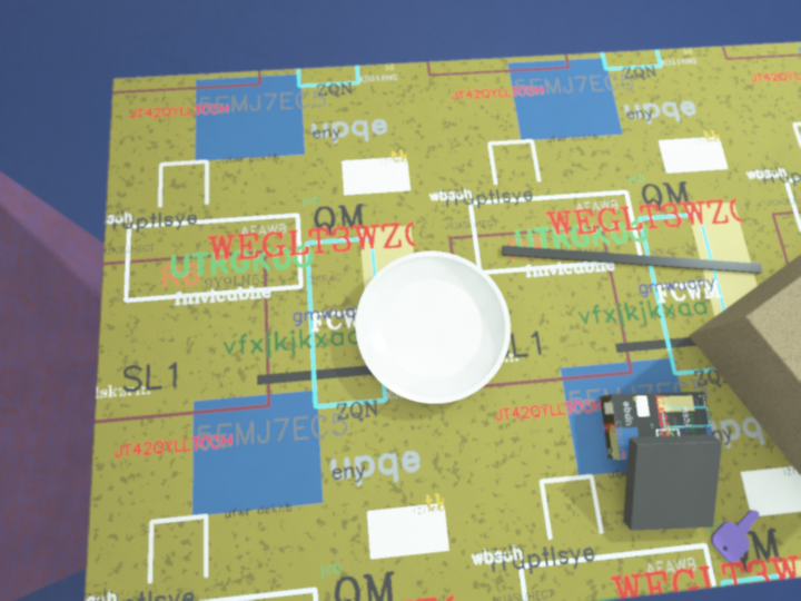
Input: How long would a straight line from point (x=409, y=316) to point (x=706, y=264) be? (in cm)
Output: 27.8 cm.
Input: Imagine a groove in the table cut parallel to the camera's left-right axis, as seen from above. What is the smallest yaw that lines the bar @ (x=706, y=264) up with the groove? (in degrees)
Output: 3 degrees.
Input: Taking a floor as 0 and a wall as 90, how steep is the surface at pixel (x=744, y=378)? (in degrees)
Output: 90 degrees.
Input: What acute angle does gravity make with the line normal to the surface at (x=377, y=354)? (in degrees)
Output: 32 degrees.
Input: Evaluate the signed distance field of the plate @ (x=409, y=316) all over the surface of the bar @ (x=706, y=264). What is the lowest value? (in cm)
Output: 3.3 cm.
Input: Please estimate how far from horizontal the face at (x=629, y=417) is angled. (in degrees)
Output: 0 degrees.
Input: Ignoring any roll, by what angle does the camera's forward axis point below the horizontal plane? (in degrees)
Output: 75 degrees.
